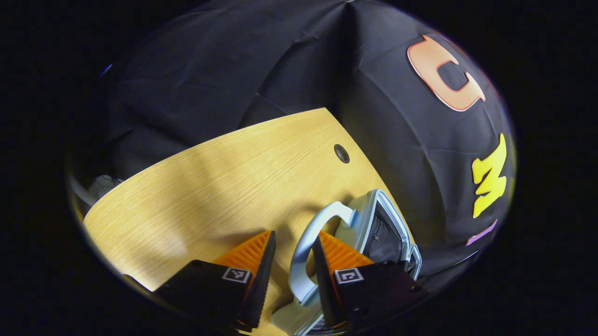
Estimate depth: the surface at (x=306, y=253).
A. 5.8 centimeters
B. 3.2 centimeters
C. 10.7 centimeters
C
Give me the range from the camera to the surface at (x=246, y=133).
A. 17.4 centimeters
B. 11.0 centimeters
A
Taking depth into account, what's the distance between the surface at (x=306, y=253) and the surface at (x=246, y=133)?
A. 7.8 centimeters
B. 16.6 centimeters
B
